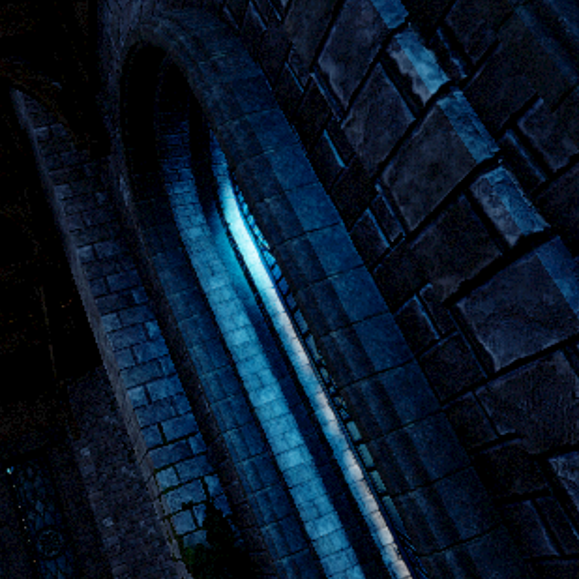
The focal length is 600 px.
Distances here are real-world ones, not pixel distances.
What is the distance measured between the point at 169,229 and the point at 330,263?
208 cm

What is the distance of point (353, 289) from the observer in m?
2.34

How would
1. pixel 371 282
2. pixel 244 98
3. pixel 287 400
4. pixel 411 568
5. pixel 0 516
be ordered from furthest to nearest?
pixel 0 516
pixel 287 400
pixel 411 568
pixel 244 98
pixel 371 282

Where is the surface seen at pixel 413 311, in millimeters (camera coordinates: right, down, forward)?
(409, 82, 2235)

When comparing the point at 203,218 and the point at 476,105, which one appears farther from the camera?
the point at 203,218

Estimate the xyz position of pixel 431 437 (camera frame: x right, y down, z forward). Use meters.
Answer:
(0.47, 0.51, 2.18)

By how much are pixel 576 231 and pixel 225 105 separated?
4.89 feet

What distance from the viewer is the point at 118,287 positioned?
571 centimetres

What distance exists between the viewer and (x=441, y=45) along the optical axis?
5.92 ft

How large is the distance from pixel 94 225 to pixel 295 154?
3924 millimetres

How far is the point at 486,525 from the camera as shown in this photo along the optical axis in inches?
83.0

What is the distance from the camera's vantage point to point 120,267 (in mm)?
5807

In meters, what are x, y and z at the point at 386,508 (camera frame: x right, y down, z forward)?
(0.53, 1.27, 3.60)

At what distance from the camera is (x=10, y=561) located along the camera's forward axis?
14.0 m

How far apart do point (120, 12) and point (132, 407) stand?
3273 mm

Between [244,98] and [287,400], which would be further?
[287,400]

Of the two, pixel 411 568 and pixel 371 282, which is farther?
pixel 411 568

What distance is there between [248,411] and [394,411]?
5.87ft

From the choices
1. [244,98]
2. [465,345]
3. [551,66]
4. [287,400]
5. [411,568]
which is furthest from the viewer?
[287,400]

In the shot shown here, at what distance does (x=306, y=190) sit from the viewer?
2.48m

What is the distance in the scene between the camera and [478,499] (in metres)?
2.14

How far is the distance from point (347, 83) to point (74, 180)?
15.4 ft

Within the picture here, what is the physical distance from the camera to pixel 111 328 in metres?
5.50
